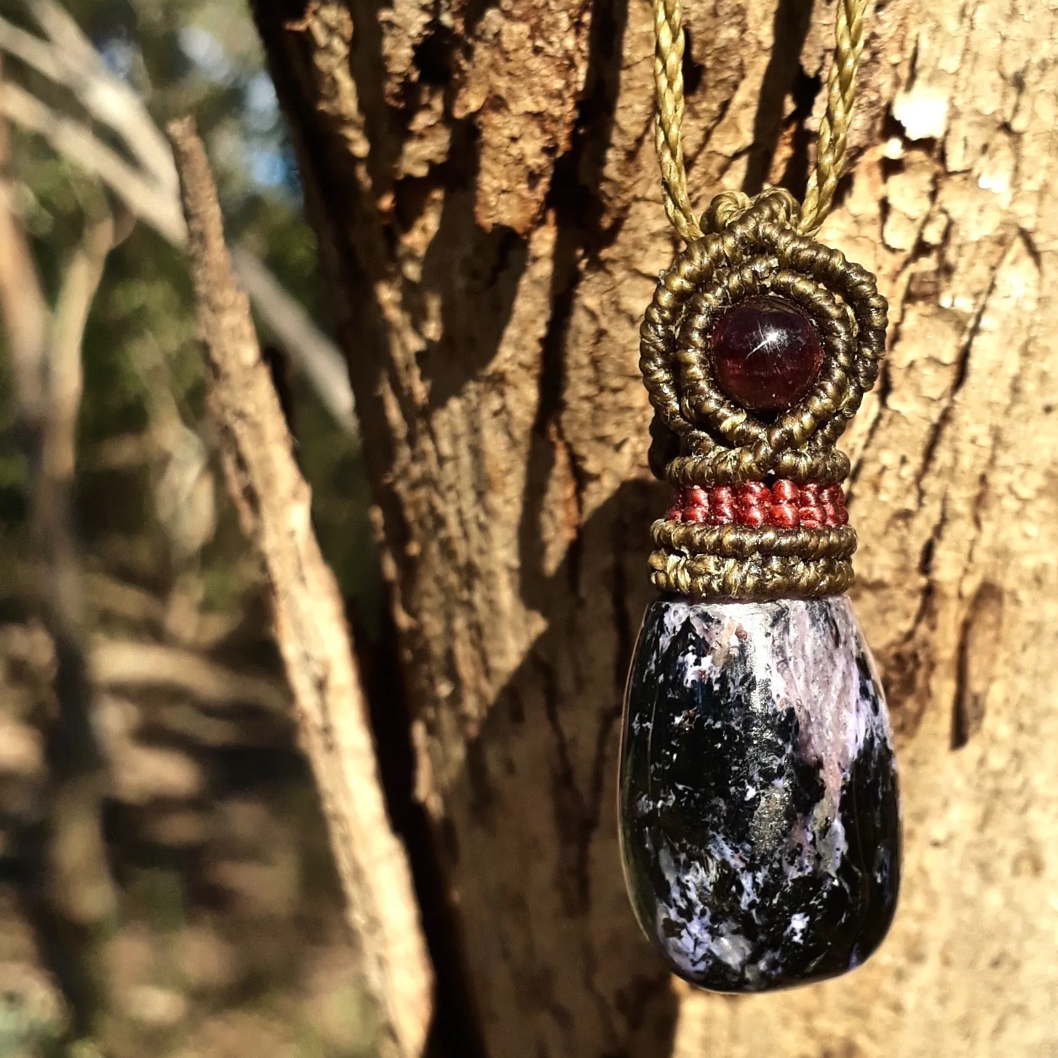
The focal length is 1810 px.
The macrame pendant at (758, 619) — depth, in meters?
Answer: About 0.151 m
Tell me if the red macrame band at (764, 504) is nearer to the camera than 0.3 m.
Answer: Yes
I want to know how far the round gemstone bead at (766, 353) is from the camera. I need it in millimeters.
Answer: About 148 mm
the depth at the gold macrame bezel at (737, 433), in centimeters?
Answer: About 14.9 cm
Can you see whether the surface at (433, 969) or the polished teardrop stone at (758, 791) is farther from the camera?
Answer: The surface at (433, 969)
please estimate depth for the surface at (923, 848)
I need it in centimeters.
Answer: About 16.7 cm
